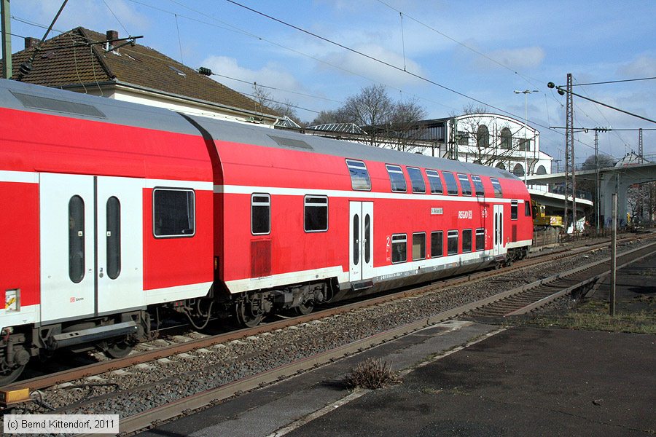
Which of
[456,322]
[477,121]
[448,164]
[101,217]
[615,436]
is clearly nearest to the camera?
[615,436]

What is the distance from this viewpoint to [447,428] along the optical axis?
563cm

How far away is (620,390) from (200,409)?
15.8ft

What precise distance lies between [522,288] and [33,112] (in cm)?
1377

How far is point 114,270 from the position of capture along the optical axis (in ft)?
27.0

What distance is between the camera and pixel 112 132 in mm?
8422

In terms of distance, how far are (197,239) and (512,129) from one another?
73.3m

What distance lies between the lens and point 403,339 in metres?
10.1

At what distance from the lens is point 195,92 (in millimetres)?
26594

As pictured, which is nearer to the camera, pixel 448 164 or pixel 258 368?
pixel 258 368

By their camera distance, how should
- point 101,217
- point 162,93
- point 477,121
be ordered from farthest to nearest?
point 477,121 > point 162,93 > point 101,217

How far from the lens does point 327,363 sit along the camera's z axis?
8633 millimetres

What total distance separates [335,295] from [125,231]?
6.16m

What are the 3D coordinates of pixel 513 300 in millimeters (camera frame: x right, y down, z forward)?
(4871, 2153, 15398)

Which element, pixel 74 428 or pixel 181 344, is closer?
pixel 74 428

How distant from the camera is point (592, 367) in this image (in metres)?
7.87

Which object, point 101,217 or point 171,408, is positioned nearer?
point 171,408

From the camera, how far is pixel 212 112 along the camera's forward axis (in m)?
26.5

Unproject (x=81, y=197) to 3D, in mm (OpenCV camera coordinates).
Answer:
(-3277, -276, 7789)

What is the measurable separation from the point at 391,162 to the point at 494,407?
9947mm

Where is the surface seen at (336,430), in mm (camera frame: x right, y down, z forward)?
(81, 2042, 5637)

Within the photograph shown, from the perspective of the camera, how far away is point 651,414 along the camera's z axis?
5.96 meters

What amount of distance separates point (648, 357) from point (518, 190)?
16.9 metres
